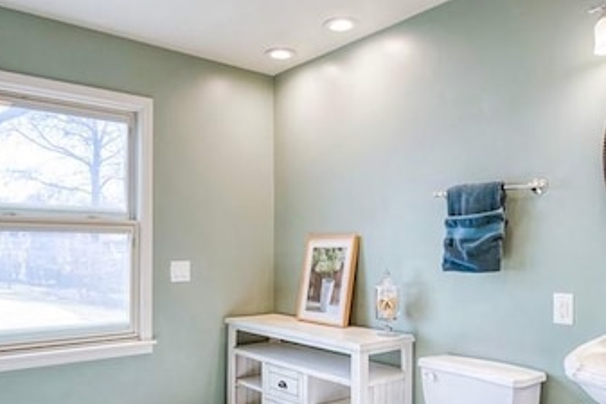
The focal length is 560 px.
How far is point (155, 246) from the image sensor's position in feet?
10.9

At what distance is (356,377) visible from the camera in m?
2.56

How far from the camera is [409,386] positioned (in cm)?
276

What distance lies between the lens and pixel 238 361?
3.48 metres

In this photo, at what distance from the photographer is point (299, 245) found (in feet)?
11.9

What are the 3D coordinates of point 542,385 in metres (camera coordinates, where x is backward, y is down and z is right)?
(-2.25, 0.77, 1.01)

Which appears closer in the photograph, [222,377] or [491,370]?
[491,370]

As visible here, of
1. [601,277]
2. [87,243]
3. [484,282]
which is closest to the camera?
[601,277]

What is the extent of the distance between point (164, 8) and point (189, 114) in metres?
0.75

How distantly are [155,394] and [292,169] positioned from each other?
1646 millimetres

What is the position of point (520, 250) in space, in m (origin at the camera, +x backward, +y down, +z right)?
(-2.39, 0.22, 0.95)

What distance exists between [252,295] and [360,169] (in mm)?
1171

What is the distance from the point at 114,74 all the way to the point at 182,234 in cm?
99

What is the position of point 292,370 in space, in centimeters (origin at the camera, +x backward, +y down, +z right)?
(-294, 92, -6)

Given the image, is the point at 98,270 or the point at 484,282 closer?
the point at 484,282

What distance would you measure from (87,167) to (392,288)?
1.82 m

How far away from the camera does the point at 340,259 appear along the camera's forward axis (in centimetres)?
325

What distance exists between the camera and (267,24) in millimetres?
3080

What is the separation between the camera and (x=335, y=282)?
3.24 meters

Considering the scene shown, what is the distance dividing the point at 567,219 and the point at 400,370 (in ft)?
3.70

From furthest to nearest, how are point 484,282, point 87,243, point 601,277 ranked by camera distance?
point 87,243, point 484,282, point 601,277

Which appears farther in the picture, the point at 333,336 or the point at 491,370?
the point at 333,336

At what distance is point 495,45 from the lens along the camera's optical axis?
2.57 metres
